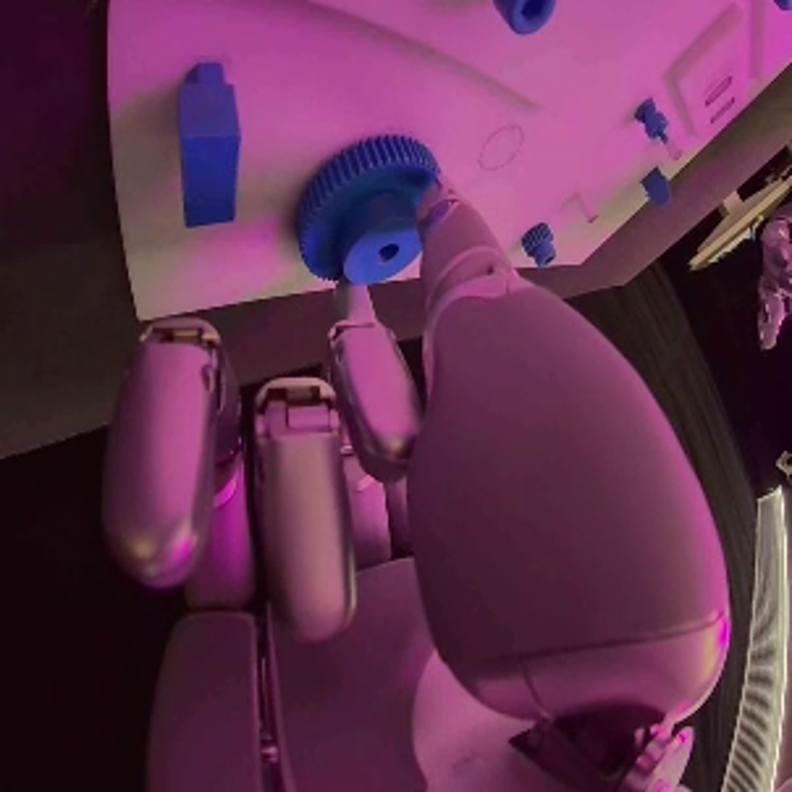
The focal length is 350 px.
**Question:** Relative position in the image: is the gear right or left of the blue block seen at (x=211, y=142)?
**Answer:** right

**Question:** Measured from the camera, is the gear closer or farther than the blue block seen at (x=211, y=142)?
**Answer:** farther

